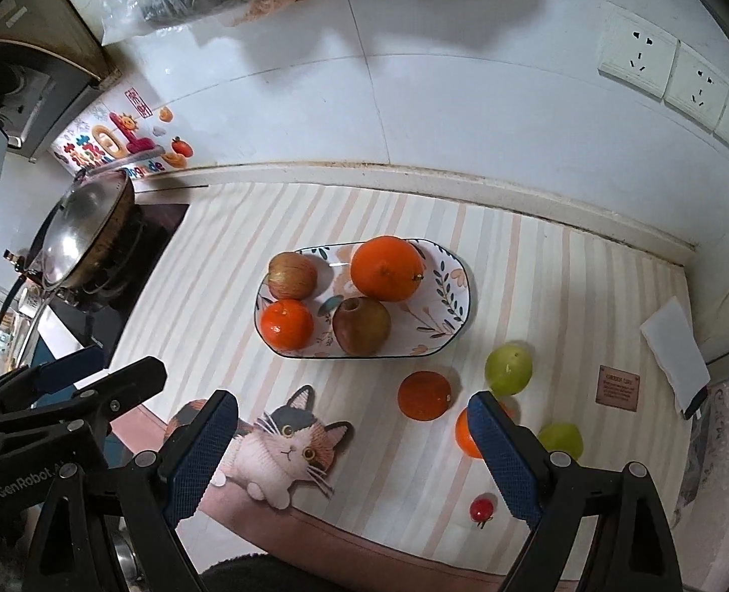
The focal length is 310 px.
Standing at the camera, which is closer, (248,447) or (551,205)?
(248,447)

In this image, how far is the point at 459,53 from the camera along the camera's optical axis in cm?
25.0

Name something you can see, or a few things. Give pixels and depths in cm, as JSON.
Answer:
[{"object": "dark mandarin", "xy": [425, 396], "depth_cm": 29.4}, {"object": "green fruit", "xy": [508, 370], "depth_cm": 28.3}, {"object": "tiny cherry tomato", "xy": [482, 509], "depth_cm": 25.3}, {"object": "plate", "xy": [459, 314], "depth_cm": 35.2}]

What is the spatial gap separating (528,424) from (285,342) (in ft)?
0.985

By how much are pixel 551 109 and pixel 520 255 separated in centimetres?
20.6

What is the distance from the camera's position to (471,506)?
0.263m

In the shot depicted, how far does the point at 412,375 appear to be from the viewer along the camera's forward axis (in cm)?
32.0

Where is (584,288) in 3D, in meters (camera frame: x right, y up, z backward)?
(0.306, 0.014, -0.351)

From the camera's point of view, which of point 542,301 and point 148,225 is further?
point 148,225

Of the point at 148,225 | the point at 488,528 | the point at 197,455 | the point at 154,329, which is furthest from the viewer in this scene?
the point at 148,225

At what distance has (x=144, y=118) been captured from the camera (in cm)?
45.1

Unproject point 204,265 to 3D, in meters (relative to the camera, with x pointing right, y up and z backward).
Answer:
(-0.286, 0.058, -0.506)

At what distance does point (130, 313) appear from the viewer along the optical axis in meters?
0.503

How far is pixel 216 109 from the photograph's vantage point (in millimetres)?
416

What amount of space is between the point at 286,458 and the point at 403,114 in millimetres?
462

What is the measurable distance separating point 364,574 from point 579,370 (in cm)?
35.6

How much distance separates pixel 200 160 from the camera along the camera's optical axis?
1.849 feet

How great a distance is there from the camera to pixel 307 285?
0.385m
